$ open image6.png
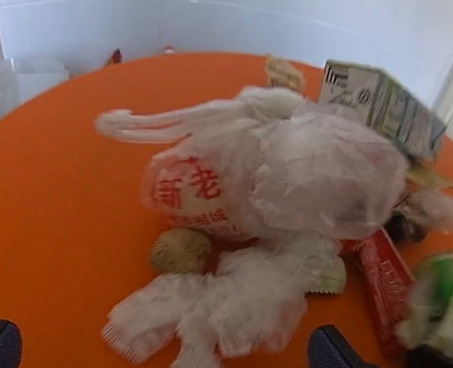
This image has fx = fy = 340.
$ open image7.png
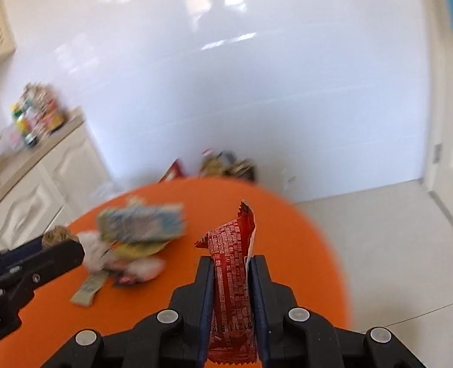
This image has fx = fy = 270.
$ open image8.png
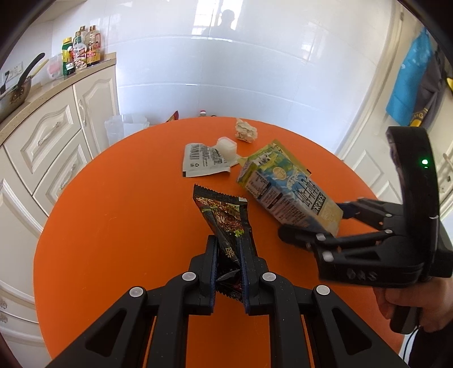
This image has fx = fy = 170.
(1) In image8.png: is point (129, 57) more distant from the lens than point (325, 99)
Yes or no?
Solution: No
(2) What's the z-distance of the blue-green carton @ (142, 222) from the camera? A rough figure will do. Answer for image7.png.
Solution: The blue-green carton @ (142, 222) sits about 0.34 m away.
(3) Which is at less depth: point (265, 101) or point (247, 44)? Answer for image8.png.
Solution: Point (247, 44) is nearer the lens.
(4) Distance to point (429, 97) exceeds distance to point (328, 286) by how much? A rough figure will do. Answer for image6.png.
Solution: Point (429, 97) is 0.99 m farther back.
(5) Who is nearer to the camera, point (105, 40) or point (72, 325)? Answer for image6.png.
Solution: Pretty sure it's point (72, 325).
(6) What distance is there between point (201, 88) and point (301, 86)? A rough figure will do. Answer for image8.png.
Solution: I get 0.60 m.
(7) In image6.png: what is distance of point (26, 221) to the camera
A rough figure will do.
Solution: Estimated at 0.25 m.
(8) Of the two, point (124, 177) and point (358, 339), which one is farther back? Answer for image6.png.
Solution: Point (124, 177).
